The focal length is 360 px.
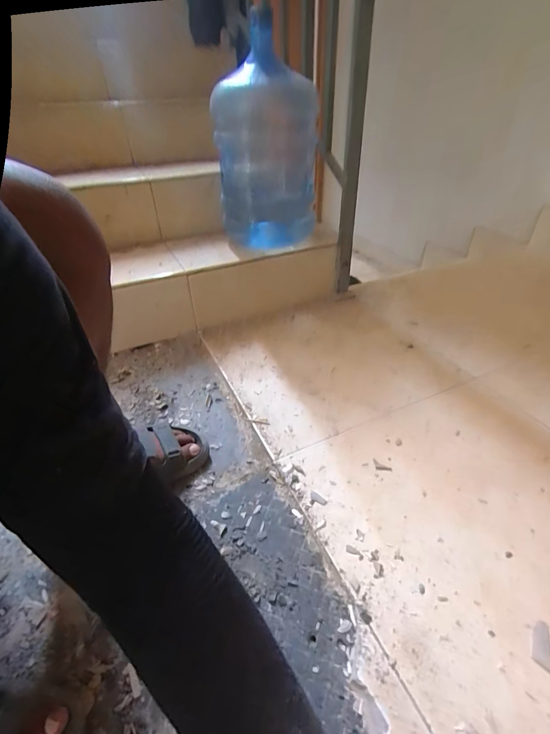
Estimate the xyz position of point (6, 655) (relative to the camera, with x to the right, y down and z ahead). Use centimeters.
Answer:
(-32.8, 35.2, 43.9)

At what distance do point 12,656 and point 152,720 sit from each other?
19.4 centimetres

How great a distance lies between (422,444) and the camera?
0.68m

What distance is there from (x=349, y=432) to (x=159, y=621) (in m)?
0.51

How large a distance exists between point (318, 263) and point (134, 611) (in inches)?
40.27

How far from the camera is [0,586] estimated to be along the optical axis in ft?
1.65

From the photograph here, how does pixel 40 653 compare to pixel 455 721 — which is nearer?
pixel 455 721

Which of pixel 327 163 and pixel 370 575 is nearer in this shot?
pixel 370 575

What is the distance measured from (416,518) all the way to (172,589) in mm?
433

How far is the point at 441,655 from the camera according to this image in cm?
41.8

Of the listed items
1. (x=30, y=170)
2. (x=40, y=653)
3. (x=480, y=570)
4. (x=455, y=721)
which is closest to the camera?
(x=30, y=170)

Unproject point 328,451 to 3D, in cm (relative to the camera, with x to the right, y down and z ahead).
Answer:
(9.9, 15.7, 66.5)

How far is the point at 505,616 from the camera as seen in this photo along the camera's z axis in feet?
1.47

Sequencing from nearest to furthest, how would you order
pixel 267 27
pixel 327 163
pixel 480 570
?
pixel 480 570, pixel 267 27, pixel 327 163

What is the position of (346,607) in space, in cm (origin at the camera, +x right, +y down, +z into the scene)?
(9.4, 31.4, 46.7)

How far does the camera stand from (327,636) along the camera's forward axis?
44.4cm

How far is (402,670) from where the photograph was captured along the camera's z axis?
407 mm

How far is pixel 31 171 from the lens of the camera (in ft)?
1.03

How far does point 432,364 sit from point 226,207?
2.317ft

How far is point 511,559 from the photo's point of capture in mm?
502

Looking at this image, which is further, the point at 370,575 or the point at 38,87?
the point at 38,87

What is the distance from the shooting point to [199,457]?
650 mm

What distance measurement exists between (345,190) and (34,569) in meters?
1.05
